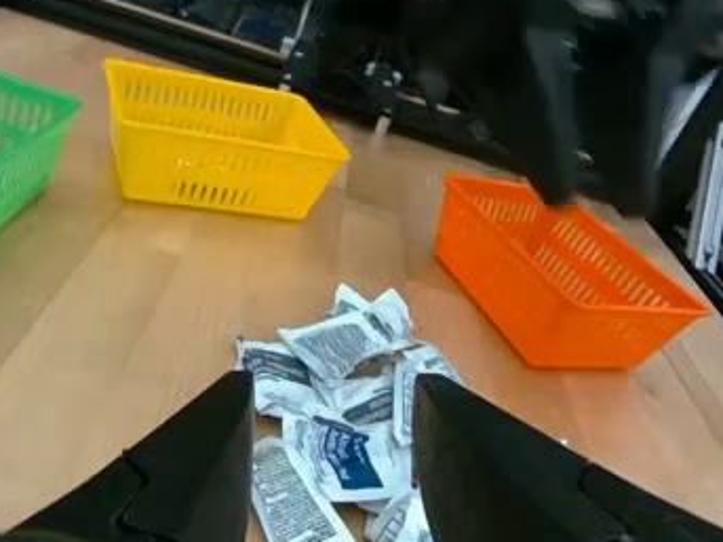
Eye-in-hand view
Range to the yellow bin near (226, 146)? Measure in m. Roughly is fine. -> Around 0.41 m.
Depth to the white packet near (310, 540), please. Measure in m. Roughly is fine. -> It's 0.24 m away.
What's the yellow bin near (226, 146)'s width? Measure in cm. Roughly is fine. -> The yellow bin near (226, 146): about 15 cm.
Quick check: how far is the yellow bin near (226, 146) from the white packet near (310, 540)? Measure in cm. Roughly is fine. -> Estimated: 25 cm.
